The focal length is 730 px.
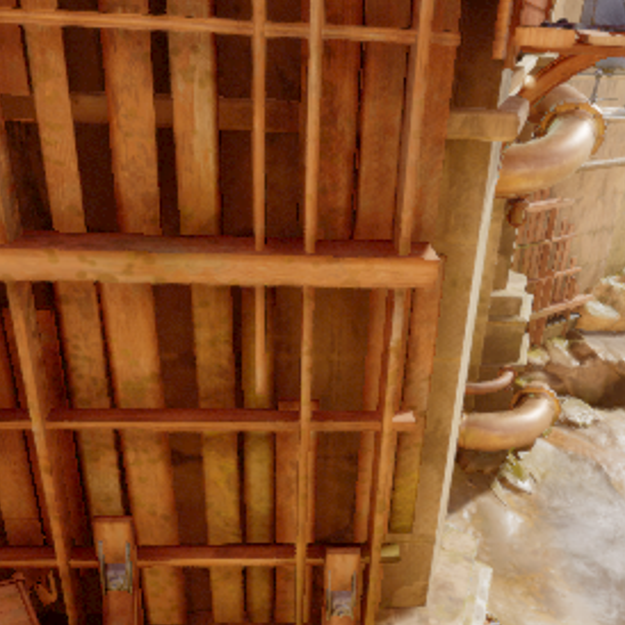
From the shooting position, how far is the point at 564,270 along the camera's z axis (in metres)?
13.0

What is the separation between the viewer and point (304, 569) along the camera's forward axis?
3.92 metres

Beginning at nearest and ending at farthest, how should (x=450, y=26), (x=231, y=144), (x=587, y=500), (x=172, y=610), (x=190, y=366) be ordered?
1. (x=450, y=26)
2. (x=231, y=144)
3. (x=190, y=366)
4. (x=172, y=610)
5. (x=587, y=500)

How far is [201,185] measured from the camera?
3.43 m

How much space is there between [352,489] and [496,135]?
2.04m

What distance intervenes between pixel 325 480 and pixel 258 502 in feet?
1.33

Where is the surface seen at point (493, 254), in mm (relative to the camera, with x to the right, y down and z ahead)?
(2311, -671, 9448)

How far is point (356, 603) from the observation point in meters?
4.33

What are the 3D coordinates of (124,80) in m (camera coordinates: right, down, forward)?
(-0.77, -0.92, 3.27)

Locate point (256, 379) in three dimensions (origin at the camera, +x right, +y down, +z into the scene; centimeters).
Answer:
(-27, 34, 352)

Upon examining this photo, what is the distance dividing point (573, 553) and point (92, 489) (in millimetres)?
7341

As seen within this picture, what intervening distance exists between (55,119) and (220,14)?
0.82 m

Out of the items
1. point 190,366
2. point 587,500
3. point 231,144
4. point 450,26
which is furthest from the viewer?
point 587,500

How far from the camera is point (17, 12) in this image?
3.00 meters

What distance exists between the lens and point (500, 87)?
3.46 m

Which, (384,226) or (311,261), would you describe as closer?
(311,261)

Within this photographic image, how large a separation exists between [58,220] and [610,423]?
37.0ft

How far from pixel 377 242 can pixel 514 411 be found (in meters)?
7.14

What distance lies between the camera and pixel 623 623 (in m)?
8.00

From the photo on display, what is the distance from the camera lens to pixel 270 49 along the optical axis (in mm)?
3358

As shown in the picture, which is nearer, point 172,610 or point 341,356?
point 341,356

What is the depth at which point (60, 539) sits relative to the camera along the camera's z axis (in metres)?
3.79

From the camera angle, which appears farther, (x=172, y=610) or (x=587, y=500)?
(x=587, y=500)
